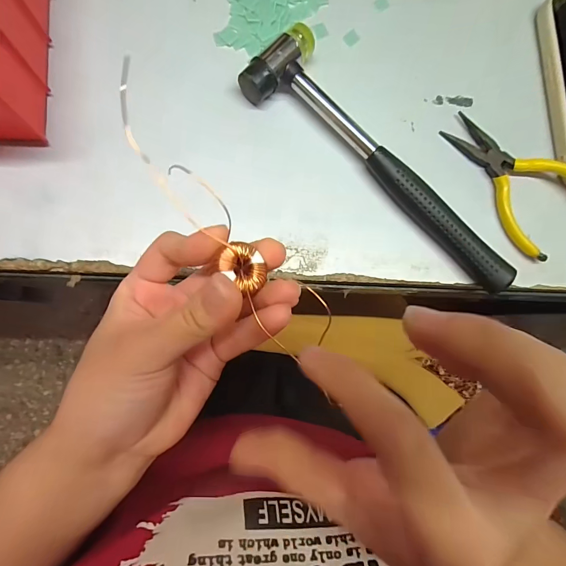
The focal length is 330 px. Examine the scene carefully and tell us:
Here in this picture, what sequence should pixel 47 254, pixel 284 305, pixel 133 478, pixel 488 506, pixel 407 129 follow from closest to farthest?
pixel 488 506, pixel 284 305, pixel 133 478, pixel 47 254, pixel 407 129

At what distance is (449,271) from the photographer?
245 millimetres

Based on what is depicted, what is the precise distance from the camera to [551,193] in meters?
0.262

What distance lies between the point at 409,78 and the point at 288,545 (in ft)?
1.064

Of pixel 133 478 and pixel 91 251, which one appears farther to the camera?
pixel 91 251

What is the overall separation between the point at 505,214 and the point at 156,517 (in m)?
0.306

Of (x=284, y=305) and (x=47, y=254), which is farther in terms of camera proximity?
(x=47, y=254)

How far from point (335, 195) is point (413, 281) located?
0.085 meters

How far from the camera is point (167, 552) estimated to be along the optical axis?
157mm

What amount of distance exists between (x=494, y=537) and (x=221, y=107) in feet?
0.869

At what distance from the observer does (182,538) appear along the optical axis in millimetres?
163

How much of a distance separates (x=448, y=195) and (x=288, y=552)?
25.8 cm

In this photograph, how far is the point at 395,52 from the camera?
0.851ft

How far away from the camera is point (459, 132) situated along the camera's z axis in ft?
0.837

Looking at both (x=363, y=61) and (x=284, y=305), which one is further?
(x=363, y=61)

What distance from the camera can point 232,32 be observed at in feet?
0.801

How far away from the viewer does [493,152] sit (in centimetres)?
25.0

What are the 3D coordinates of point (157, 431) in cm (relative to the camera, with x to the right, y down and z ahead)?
(-6.0, 7.1, 15.7)

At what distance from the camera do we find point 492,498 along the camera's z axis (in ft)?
0.320

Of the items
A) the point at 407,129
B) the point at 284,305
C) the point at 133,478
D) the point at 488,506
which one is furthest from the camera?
the point at 407,129

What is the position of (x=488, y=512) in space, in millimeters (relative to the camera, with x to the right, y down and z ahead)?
(61, 68, 97)

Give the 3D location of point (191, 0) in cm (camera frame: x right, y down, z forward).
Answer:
(-6.8, -20.9, 24.7)

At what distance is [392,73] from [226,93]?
13.0 centimetres
